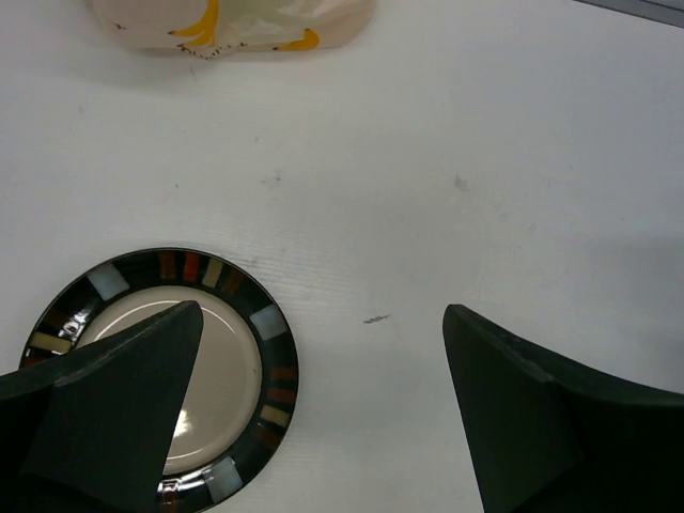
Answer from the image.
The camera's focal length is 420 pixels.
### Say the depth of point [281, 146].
42.6 centimetres

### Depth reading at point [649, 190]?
50.2 centimetres

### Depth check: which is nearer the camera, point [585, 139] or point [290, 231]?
point [290, 231]

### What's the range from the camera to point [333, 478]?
38.3 centimetres

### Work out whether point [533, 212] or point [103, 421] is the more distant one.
point [533, 212]

